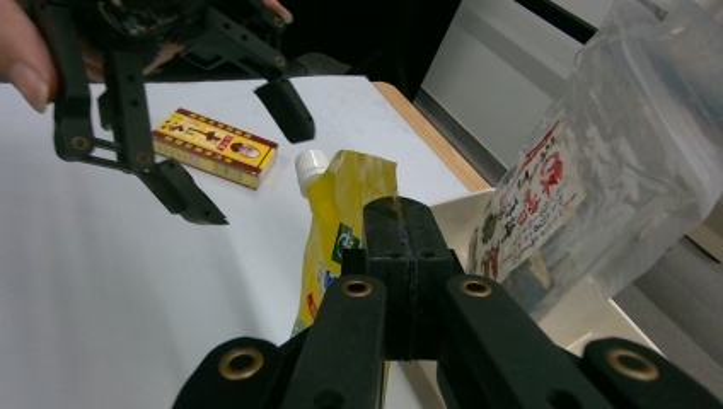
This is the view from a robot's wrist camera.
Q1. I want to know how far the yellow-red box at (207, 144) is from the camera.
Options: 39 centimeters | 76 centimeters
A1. 39 centimeters

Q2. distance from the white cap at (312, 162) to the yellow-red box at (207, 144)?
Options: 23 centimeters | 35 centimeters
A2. 23 centimeters

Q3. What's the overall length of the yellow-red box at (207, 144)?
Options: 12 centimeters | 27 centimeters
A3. 12 centimeters

